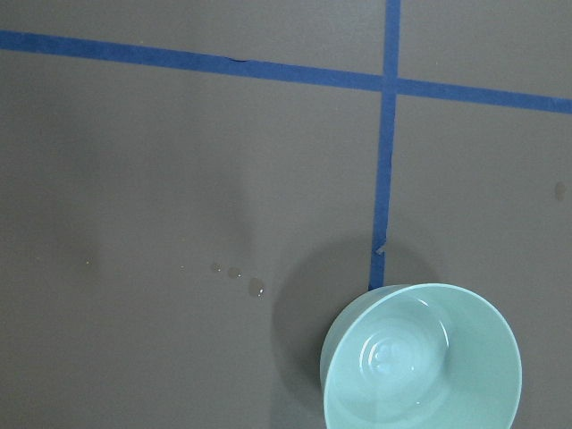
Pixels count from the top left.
farther item, point [391, 378] vs point [172, 105] - Point [391, 378]
distance between point [137, 116] and point [391, 378] - 22.5 cm
distance between point [279, 376] and point [130, 183] - 14.7 cm
